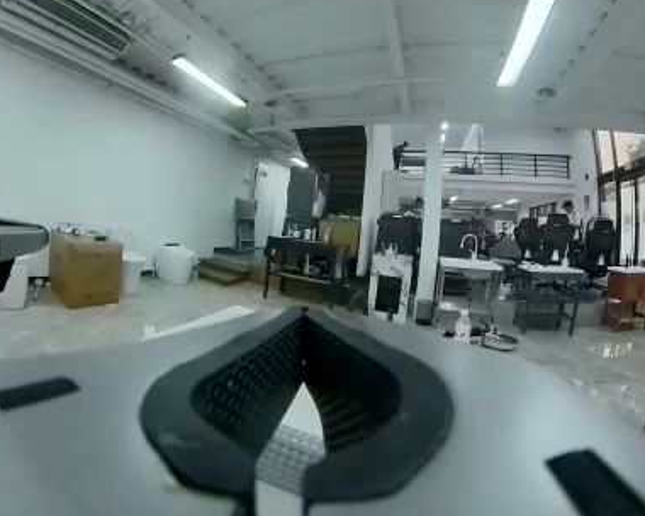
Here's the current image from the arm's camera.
### Along the viewing direction, how far away is point (426, 274)?
Point (426, 274) appears at a camera distance of 3.09 m.

### please estimate depth for point (404, 260)
The z-distance from the camera to point (404, 260) is 2.80 m.

### What's the depth to point (97, 94)?
Looking through the camera, point (97, 94) is about 2.05 m away.

### Which of these two is further from the camera: point (155, 117), point (306, 143)?
Between point (155, 117) and point (306, 143), the more distant from the lens is point (306, 143).

### In this picture, how far from the camera is point (342, 184)?
Point (342, 184) lies at roughly 4.67 m from the camera.

### Point (530, 275) and point (342, 184): distance?
As the crow flies, point (530, 275) to point (342, 184) is 3.34 m.

### Say the depth of point (530, 275).
Point (530, 275) is at a depth of 2.57 m.

